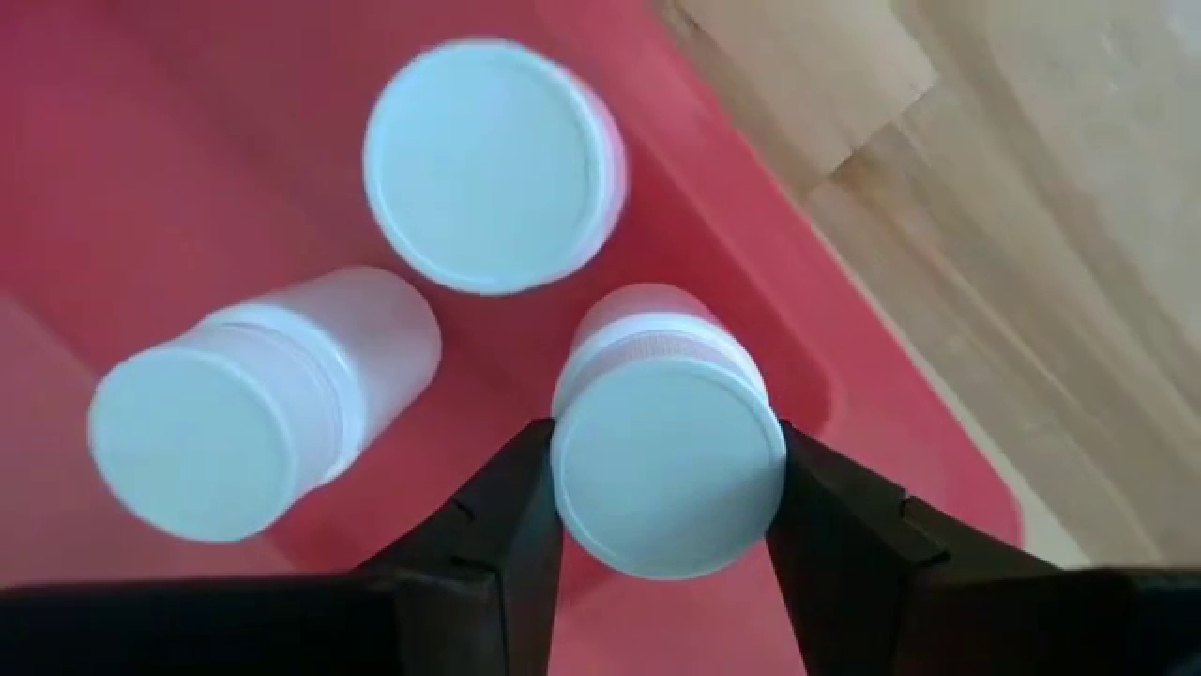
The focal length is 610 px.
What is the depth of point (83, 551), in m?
0.195
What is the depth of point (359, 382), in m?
0.118
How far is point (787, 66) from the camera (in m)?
0.147
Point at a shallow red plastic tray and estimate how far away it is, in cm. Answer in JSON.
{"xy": [184, 106], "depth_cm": 16.0}
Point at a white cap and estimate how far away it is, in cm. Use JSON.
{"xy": [494, 166], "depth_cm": 8.7}
